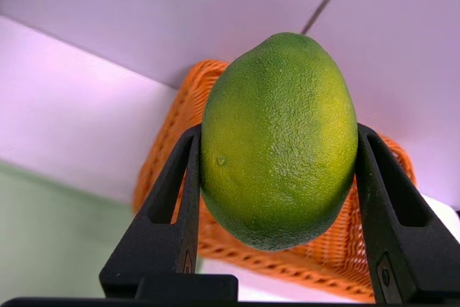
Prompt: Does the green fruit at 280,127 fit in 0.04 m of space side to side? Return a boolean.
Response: false

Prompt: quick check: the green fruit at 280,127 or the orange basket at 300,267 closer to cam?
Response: the green fruit

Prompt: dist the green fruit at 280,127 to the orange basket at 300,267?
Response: 221 mm

